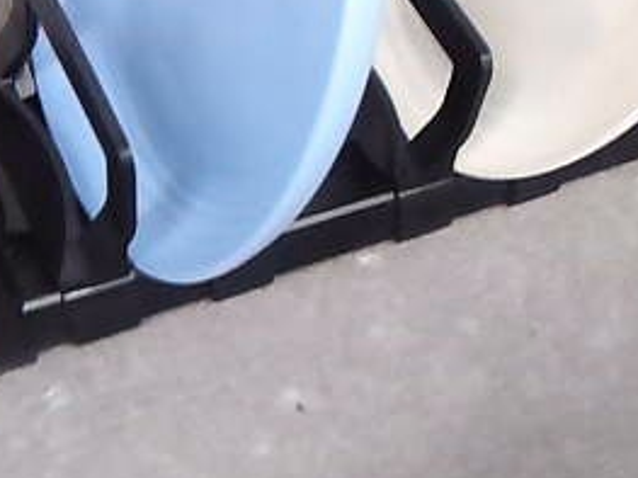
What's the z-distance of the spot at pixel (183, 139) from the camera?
Estimated at 384 mm.
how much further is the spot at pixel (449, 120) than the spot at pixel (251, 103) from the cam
It's 57 mm farther away.
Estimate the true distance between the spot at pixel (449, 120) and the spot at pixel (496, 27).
About 48 mm, straight-line.
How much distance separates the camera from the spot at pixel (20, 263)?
About 378 mm from the camera.
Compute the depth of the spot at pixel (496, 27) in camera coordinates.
Its depth is about 426 mm.
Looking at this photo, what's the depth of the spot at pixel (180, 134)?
It's 386 mm away.
